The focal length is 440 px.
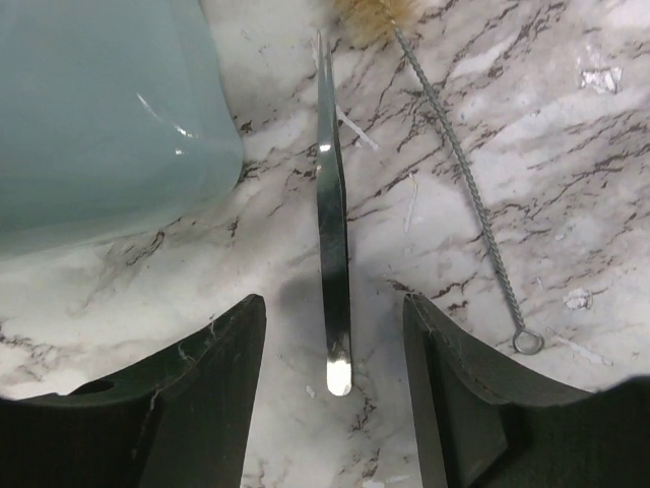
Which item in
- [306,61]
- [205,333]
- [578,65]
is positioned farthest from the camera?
[306,61]

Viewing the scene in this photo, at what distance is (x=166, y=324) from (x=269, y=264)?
0.051 m

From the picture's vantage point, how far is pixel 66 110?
0.176m

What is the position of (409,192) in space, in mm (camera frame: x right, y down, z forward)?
(29, -17, 147)

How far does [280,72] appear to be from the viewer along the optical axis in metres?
0.154

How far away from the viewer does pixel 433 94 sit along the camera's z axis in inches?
5.61

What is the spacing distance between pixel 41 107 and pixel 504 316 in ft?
0.621

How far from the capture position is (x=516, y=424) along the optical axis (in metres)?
0.048

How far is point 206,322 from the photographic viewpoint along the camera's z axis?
0.566 ft

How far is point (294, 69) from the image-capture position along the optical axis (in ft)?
0.500

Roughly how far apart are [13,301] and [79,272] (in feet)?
0.120

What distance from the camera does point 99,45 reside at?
169 millimetres

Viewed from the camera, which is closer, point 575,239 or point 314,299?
point 575,239

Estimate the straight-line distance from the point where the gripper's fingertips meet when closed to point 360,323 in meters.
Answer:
0.014

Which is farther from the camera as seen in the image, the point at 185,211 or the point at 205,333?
the point at 185,211

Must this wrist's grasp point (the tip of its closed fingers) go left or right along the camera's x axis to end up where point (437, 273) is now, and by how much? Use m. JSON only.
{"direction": "right", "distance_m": 0.034}

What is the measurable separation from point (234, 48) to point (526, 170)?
4.26 inches

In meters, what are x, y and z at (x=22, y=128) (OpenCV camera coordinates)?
(-0.118, -0.045, 0.180)

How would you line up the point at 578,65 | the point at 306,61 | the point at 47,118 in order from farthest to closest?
the point at 47,118
the point at 306,61
the point at 578,65

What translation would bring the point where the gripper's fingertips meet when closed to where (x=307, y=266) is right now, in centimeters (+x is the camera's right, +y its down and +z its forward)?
(-1.0, -1.2, 1.0)

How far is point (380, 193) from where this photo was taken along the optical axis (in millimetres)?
150

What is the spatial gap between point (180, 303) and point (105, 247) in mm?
38

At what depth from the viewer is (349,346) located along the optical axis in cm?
15.8

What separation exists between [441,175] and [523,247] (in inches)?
1.41

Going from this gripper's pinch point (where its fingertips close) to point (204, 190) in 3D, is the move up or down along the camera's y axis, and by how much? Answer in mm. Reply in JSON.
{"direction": "up", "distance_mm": 40}

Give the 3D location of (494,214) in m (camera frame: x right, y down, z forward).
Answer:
(0.056, -0.010, 0.141)

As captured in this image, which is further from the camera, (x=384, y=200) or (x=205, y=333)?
(x=384, y=200)
